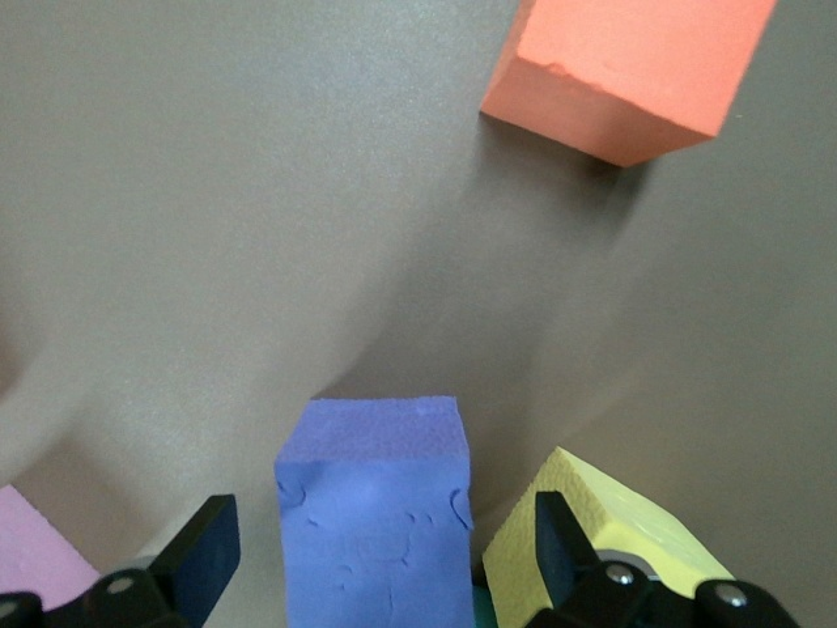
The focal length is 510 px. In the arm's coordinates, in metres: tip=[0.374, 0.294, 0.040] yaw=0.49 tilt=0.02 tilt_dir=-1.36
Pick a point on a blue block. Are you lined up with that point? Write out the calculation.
Blue block: at (373, 474)
Going straight down, the gripper lands at: (388, 500)
Gap right in the image ≈ -0.004 m
Gap up in the image ≈ 0.014 m
Image right, in the arm's axes = (cos(yaw), sin(yaw)) = (cos(0.49), sin(0.49)) = (0.882, 0.471)
Image up, in the arm's axes = (-sin(yaw), cos(yaw)) = (-0.471, 0.882)
Move = gap right × image right + gap up × image up = -0.004 × (0.882, 0.471) + 0.014 × (-0.471, 0.882) = (-0.010, 0.010) m
Goal = tip + move = (0.374, 0.294) + (-0.010, 0.010) = (0.364, 0.304) m
Distance to move = √((-0.010)² + 0.010²) = 0.014 m
Lined up (within 0.02 m)? 0.014 < 0.02, so yes
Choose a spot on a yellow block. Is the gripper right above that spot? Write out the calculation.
Yellow block: at (617, 517)
Going straight down, the gripper lands at: (388, 500)
Gap right in the image ≈ 0.073 m
Gap up in the image ≈ -0.005 m
Image right, in the arm's axes = (cos(yaw), sin(yaw)) = (cos(0.49), sin(0.49)) = (0.882, 0.471)
Image up, in the arm's axes = (-sin(yaw), cos(yaw)) = (-0.471, 0.882)
Move = gap right × image right + gap up × image up = 0.073 × (0.882, 0.471) + (-0.005) × (-0.471, 0.882) = (0.067, 0.030) m
Goal = tip + move = (0.374, 0.294) + (0.067, 0.030) = (0.441, 0.324) m
Distance to move = √(0.067² + 0.030²) = 0.073 m
Lined up (within 0.02 m)? 0.073 ≥ 0.02, so no
